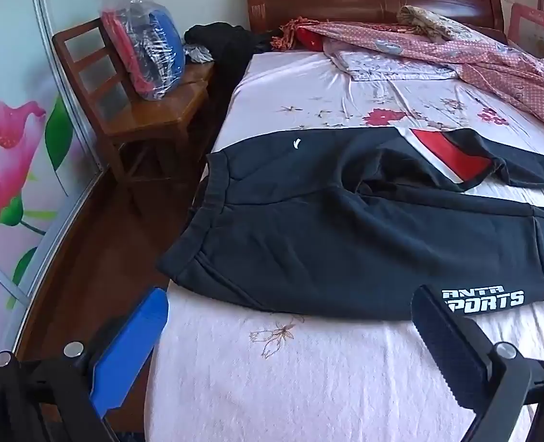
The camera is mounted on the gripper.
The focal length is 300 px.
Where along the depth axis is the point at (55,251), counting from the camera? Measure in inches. 39.9 inches
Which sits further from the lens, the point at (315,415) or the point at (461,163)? The point at (461,163)
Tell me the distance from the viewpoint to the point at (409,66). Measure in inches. 36.8 inches
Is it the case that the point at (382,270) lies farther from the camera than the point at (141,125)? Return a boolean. False
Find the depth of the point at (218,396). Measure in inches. 11.0 inches
